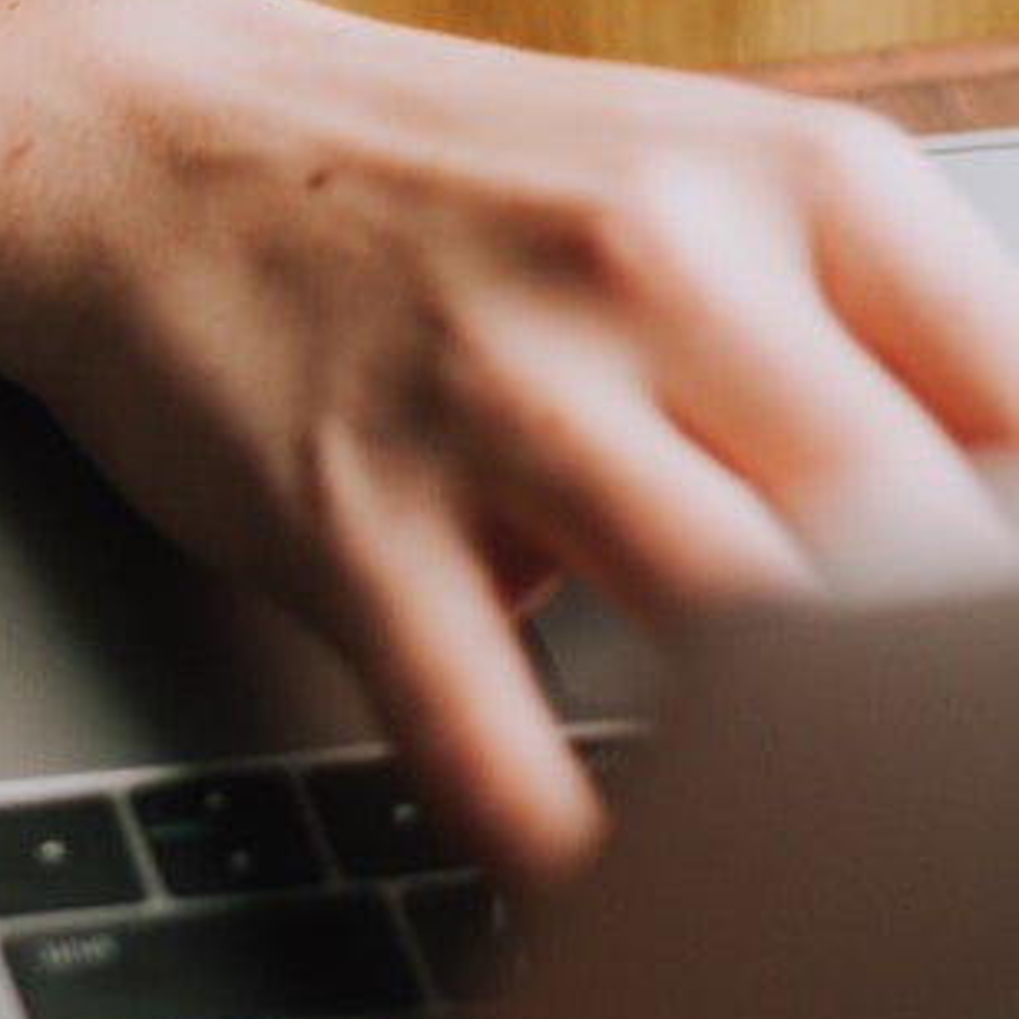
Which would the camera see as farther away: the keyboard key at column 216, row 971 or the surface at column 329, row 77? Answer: the surface at column 329, row 77
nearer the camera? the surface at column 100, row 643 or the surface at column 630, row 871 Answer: the surface at column 630, row 871
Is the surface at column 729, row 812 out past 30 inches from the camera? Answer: no
